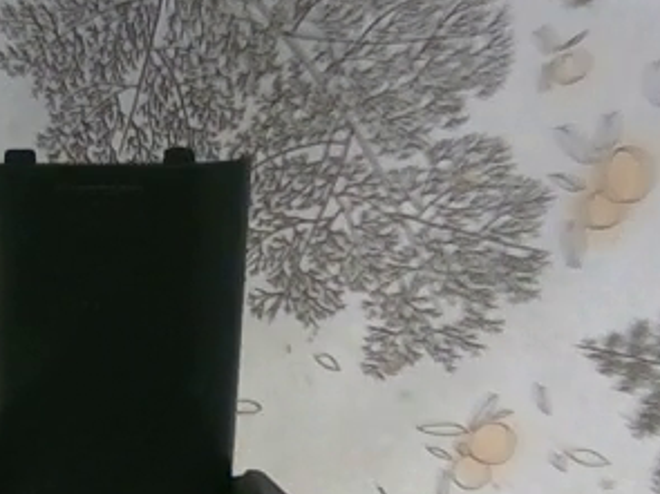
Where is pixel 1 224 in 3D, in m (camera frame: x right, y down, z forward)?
(-0.041, -0.003, 0.117)

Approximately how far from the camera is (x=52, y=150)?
182mm

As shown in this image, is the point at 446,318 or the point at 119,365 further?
the point at 446,318

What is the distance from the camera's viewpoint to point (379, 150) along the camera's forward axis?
0.197m

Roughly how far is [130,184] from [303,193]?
78mm

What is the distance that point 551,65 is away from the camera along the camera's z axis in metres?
0.201

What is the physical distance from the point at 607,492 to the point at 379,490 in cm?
5.0

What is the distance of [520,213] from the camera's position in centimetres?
20.6

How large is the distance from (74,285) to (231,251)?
0.83 inches

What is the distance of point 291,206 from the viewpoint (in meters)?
0.195

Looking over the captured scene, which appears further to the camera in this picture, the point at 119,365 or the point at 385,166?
the point at 385,166

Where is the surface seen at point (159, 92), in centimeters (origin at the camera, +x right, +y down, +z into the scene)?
(-3.2, -2.9, 18.5)

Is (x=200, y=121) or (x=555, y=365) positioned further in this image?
(x=555, y=365)

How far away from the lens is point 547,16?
199 mm

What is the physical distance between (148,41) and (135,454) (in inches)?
3.36

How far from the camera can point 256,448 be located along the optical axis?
8.07 inches

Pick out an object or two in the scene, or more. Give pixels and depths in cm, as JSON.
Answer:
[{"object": "black back cover", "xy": [101, 363], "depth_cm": 12.5}]

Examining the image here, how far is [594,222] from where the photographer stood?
210 millimetres
